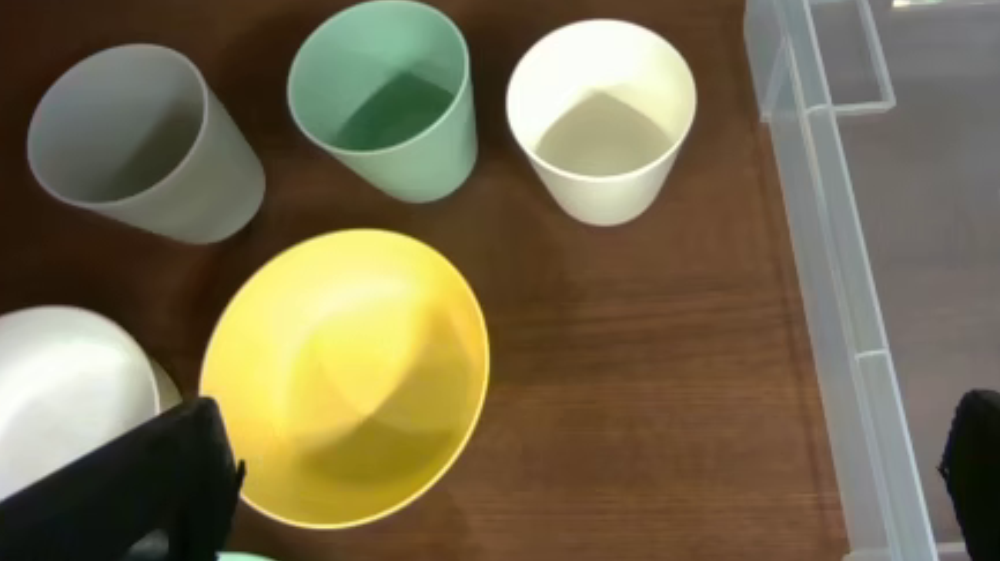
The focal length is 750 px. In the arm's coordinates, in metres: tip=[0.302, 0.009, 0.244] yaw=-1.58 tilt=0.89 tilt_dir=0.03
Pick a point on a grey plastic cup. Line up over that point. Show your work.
Grey plastic cup: pixel (142, 158)
Where the gripper would land: (620, 495)
Offset right in the picture: about -0.230 m
Offset up in the picture: about 0.145 m
Picture right, in the arm's axes = (cos(yaw), sin(yaw)) = (cos(-1.58), sin(-1.58)) = (-0.009, -1.000)
Picture up, in the arm's axes = (-sin(yaw), cos(yaw)) = (1.000, -0.009)
Move = offset right * picture right + offset up * picture up = -0.230 * (-0.009, -1.000) + 0.145 * (1.000, -0.009) = (0.147, 0.229) m
Target = tip + move = (0.302, 0.009) + (0.147, 0.229) = (0.449, 0.238) m
Length of the move = sqrt(0.147^2 + 0.229^2) = 0.272 m
Lined up before the move (within 0.02 m)? 0.272 >= 0.02, so no
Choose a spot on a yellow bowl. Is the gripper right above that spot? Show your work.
Yellow bowl: pixel (347, 352)
Where the gripper would land: (620, 495)
Offset right in the picture: about -0.128 m
Offset up in the picture: about 0.060 m
Picture right, in the arm's axes = (cos(yaw), sin(yaw)) = (cos(-1.58), sin(-1.58)) = (-0.009, -1.000)
Picture up, in the arm's axes = (-sin(yaw), cos(yaw)) = (1.000, -0.009)
Move = offset right * picture right + offset up * picture up = -0.128 * (-0.009, -1.000) + 0.060 * (1.000, -0.009) = (0.061, 0.127) m
Target = tip + move = (0.302, 0.009) + (0.061, 0.127) = (0.363, 0.136) m
Length of the move = sqrt(0.061^2 + 0.127^2) = 0.141 m
Lined up (within 0.02 m)? 0.141 >= 0.02, so no
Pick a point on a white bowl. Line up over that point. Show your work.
White bowl: pixel (45, 384)
Where the gripper would land: (620, 495)
Offset right in the picture: about -0.262 m
Offset up in the picture: about 0.043 m
Picture right, in the arm's axes = (cos(yaw), sin(yaw)) = (cos(-1.58), sin(-1.58)) = (-0.009, -1.000)
Picture up, in the arm's axes = (-sin(yaw), cos(yaw)) = (1.000, -0.009)
Move = offset right * picture right + offset up * picture up = -0.262 * (-0.009, -1.000) + 0.043 * (1.000, -0.009) = (0.045, 0.262) m
Target = tip + move = (0.302, 0.009) + (0.045, 0.262) = (0.347, 0.271) m
Length of the move = sqrt(0.045^2 + 0.262^2) = 0.266 m
Lined up before the move (within 0.02 m)? 0.266 >= 0.02, so no
